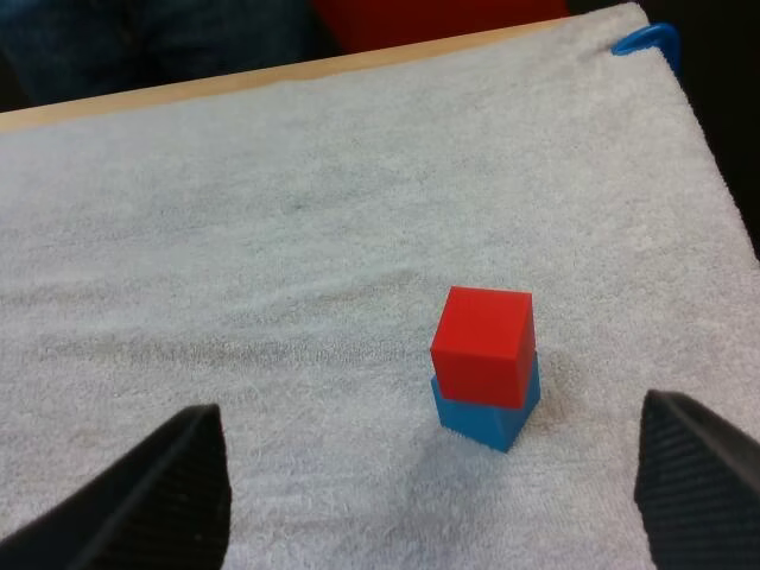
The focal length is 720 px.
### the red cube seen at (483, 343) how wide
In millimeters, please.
50 millimeters

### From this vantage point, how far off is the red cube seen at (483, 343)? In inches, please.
12.7 inches

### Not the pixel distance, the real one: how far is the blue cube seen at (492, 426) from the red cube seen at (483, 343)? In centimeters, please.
5.5 centimeters

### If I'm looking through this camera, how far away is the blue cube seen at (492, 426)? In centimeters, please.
35.5 centimeters

